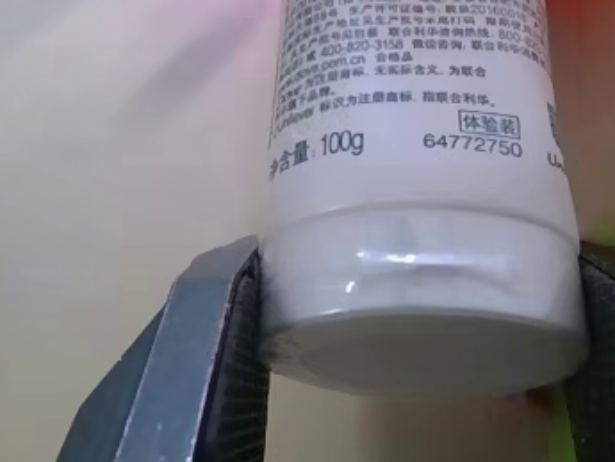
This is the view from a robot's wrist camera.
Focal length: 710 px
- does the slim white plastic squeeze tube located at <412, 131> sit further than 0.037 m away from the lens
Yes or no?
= Yes
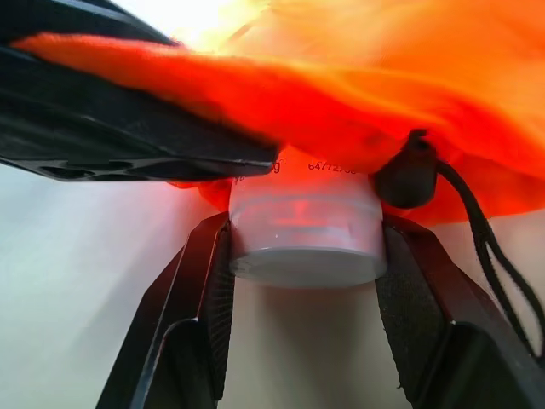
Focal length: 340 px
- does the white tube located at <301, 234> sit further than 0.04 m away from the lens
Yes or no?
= Yes
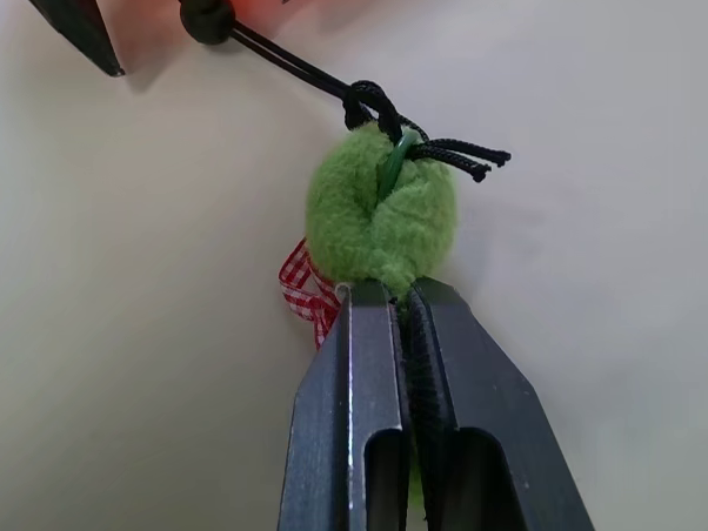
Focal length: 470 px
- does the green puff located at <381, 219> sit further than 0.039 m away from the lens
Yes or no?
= Yes
